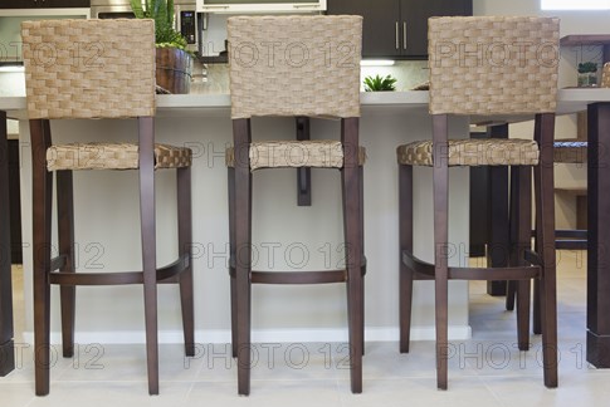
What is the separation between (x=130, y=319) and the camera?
8.28 ft

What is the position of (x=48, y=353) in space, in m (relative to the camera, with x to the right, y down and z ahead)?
(-0.76, 0.45, 2.00)

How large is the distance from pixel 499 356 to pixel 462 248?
1.37ft

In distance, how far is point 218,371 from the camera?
2192 mm

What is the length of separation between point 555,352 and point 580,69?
3.31 metres

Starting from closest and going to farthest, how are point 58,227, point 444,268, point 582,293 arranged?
point 444,268, point 58,227, point 582,293

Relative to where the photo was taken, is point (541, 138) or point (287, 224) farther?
point (287, 224)

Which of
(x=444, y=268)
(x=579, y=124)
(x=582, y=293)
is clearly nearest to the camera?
(x=444, y=268)

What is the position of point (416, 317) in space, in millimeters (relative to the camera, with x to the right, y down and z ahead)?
(424, 431, 2538)

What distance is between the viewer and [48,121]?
7.05 feet

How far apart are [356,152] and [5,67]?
376 centimetres

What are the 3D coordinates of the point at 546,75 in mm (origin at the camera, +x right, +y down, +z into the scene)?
(698, -369, 1920)

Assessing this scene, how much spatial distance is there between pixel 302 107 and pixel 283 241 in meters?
0.71

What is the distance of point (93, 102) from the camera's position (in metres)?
1.90

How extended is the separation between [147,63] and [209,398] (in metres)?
0.98

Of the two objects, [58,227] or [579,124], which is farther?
[579,124]

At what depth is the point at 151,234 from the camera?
1.97 metres

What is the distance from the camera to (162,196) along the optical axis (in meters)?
2.47

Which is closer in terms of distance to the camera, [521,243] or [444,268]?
[444,268]

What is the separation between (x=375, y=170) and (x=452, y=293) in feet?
1.82

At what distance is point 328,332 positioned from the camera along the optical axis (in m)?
2.52

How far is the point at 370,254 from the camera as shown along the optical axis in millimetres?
2490

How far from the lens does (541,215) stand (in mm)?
2015
